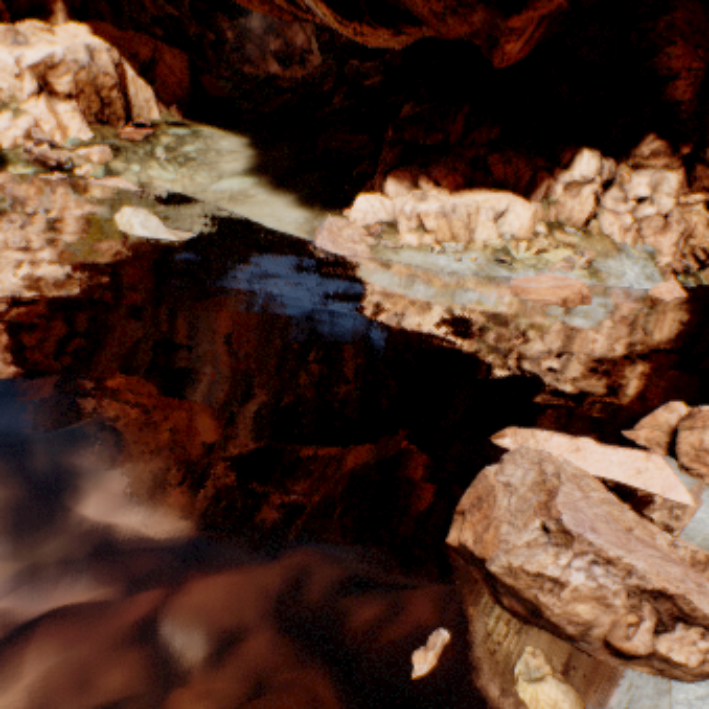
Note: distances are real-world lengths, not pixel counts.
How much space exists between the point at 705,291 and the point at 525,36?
60.1ft

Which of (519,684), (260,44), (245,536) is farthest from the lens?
(260,44)

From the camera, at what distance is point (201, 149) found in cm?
5207

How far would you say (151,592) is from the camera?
10117 millimetres

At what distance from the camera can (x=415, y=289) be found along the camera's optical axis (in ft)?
102

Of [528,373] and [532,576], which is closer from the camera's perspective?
[532,576]

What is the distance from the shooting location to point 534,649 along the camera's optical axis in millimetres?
10170

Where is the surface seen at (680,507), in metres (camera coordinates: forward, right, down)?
(15.40, 7.59, 3.61)

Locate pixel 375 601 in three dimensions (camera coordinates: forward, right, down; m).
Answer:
(10.74, 0.35, 4.14)

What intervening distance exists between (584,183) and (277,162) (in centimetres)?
2122

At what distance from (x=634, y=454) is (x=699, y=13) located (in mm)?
36770

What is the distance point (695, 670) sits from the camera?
31.5 ft

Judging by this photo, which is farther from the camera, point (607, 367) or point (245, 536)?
point (607, 367)

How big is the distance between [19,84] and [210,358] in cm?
3843

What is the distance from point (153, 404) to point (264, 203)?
1146 inches

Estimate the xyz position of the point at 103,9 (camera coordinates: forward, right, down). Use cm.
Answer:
(5928, -2101, -2836)

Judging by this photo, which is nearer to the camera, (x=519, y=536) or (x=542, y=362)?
(x=519, y=536)

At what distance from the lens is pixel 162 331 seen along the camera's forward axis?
2107 centimetres

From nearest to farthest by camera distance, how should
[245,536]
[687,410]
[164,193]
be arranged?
[245,536]
[687,410]
[164,193]

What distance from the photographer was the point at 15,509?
11592 millimetres

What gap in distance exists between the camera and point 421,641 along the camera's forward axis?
1003 cm

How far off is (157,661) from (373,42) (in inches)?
1402

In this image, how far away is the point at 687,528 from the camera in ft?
47.7
